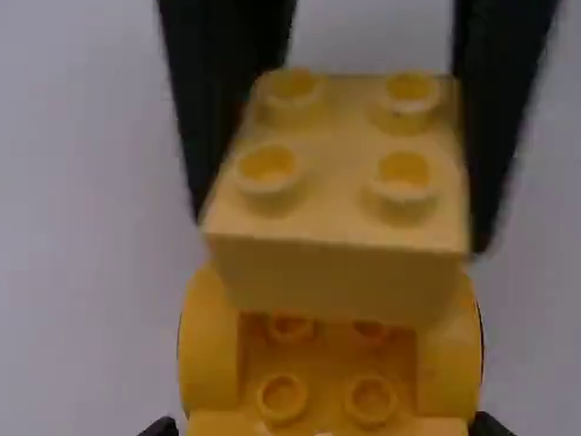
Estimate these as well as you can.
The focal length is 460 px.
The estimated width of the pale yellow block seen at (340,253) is 1.4 inches.
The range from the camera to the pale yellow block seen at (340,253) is 2.4 inches.
